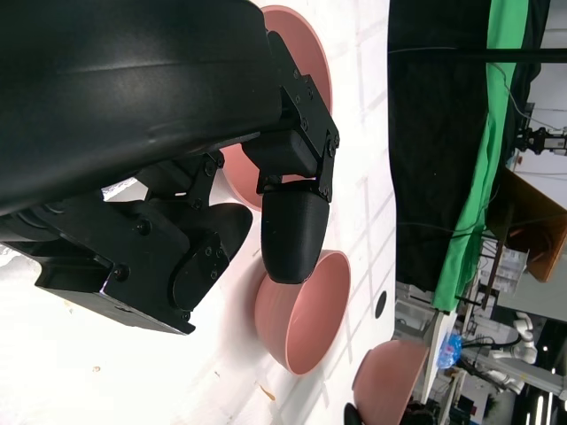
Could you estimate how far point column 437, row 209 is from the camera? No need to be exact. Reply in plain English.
That's 37 in.

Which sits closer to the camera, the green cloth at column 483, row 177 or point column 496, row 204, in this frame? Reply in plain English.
The green cloth at column 483, row 177 is in front.

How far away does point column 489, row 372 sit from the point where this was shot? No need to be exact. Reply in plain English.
Looks like 106 in.

